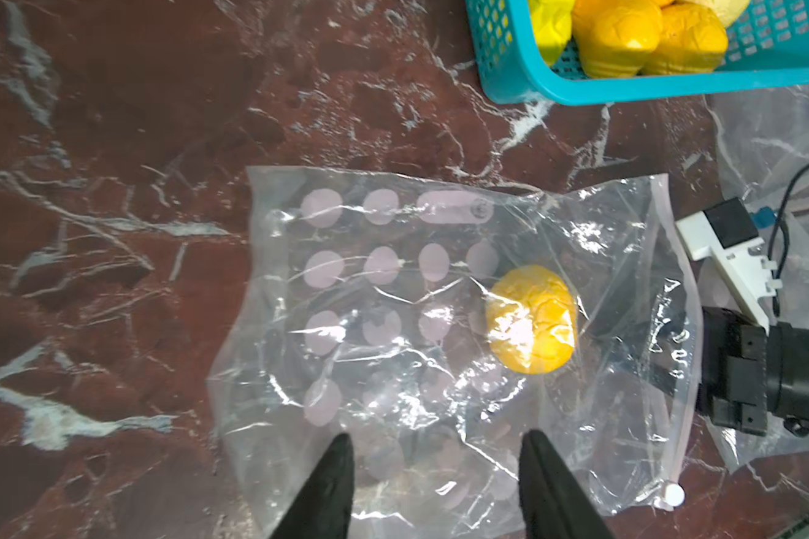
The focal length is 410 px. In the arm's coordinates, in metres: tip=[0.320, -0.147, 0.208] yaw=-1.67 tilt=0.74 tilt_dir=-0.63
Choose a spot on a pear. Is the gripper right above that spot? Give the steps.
Pear: at (532, 321)
Spot straight below the gripper: (314, 341)
Offset right in the picture: about 0.131 m
Offset up in the picture: about 0.011 m
Picture right, in the arm's axes = (cos(yaw), sin(yaw)) = (cos(-1.67), sin(-1.67)) = (-0.099, -0.995)
Picture up, in the arm's axes = (-sin(yaw), cos(yaw)) = (0.995, -0.099)
Move = offset right * picture right + offset up * picture up = 0.131 * (-0.099, -0.995) + 0.011 * (0.995, -0.099) = (-0.002, -0.131) m
New position = tip + move = (0.320, -0.147) + (-0.002, -0.131) = (0.318, -0.278) m
Distance to move = sqrt((-0.002)^2 + (-0.131)^2) = 0.131 m
Lined up (within 0.02 m)? 0.131 >= 0.02, so no
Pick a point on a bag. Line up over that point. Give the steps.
Bag: at (381, 295)
Spot straight below the gripper: (314, 341)
Offset right in the picture: about 0.045 m
Offset up in the picture: about 0.027 m
Picture right, in the arm's axes = (cos(yaw), sin(yaw)) = (cos(-1.67), sin(-1.67)) = (-0.099, -0.995)
Picture up, in the arm's axes = (-sin(yaw), cos(yaw)) = (0.995, -0.099)
Move = offset right * picture right + offset up * picture up = 0.045 * (-0.099, -0.995) + 0.027 * (0.995, -0.099) = (0.022, -0.047) m
New position = tip + move = (0.320, -0.147) + (0.022, -0.047) = (0.342, -0.194) m
Distance to move = sqrt(0.022^2 + (-0.047)^2) = 0.052 m
Lined up before the move (within 0.02 m)? 0.052 >= 0.02, so no
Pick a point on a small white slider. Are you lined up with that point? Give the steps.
Small white slider: at (674, 496)
Spot straight below the gripper: (314, 341)
Offset right in the picture: about 0.249 m
Offset up in the picture: about -0.112 m
Picture right, in the arm's axes = (cos(yaw), sin(yaw)) = (cos(-1.67), sin(-1.67)) = (-0.099, -0.995)
Picture up, in the arm's axes = (-sin(yaw), cos(yaw)) = (0.995, -0.099)
Move = offset right * picture right + offset up * picture up = 0.249 * (-0.099, -0.995) + (-0.112) * (0.995, -0.099) = (-0.136, -0.237) m
New position = tip + move = (0.320, -0.147) + (-0.136, -0.237) = (0.184, -0.384) m
Distance to move = sqrt((-0.136)^2 + (-0.237)^2) = 0.273 m
Lined up (within 0.02 m)? 0.273 >= 0.02, so no
